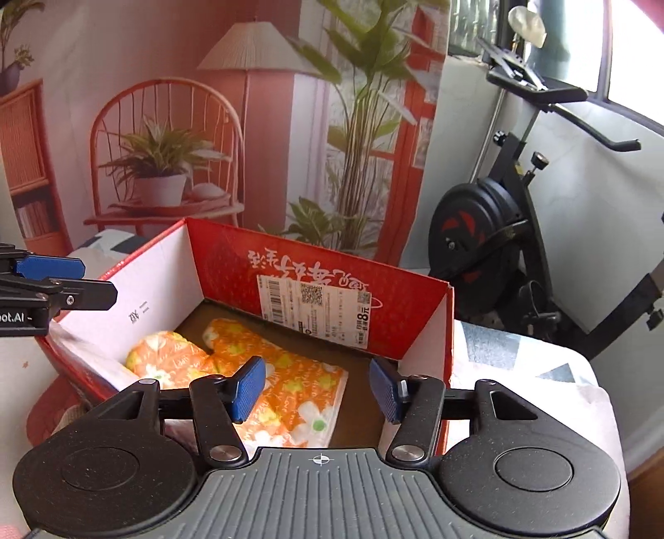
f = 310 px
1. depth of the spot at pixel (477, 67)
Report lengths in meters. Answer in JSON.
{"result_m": 0.879}
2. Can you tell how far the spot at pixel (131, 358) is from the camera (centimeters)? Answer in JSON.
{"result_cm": 25.8}
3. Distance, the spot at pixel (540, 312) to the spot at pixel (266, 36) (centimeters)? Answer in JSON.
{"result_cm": 86.8}
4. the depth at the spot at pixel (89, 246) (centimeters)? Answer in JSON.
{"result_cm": 51.1}
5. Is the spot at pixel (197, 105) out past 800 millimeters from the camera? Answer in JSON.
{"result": false}
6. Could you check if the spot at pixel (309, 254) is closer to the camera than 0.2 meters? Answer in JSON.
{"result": false}
